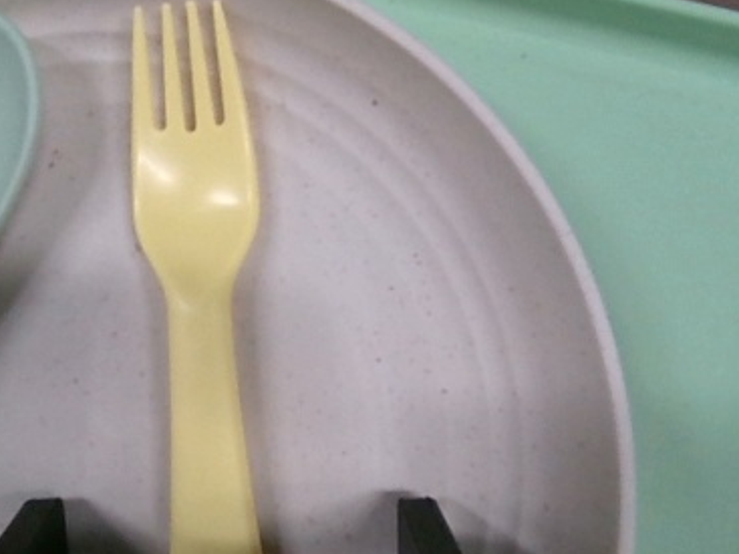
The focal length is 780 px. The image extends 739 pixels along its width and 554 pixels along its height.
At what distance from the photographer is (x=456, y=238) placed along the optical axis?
15.5 cm

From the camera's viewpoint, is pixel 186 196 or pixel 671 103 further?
pixel 671 103

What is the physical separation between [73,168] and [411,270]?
7.3cm

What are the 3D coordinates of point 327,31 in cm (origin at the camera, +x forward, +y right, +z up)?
(14.5, -0.8, 4.6)

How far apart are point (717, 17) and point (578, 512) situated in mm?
102

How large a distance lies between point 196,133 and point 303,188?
0.079 feet

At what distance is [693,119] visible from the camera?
0.17 metres

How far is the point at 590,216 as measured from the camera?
0.17 metres

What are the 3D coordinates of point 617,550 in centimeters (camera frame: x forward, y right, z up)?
(13.8, 4.1, -4.6)

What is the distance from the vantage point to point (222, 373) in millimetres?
149

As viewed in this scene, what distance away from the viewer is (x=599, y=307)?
0.456ft

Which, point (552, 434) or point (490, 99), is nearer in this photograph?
point (552, 434)

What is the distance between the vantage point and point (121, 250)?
15.5 centimetres

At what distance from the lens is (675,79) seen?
6.85 inches

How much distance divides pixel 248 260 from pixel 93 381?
0.130 feet

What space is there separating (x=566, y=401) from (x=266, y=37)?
0.09 metres

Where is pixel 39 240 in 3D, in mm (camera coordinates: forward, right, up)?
(154, -68, 7)

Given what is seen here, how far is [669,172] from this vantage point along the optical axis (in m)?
0.17

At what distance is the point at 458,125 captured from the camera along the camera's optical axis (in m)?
0.14

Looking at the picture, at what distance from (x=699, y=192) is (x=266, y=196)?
9.1 cm
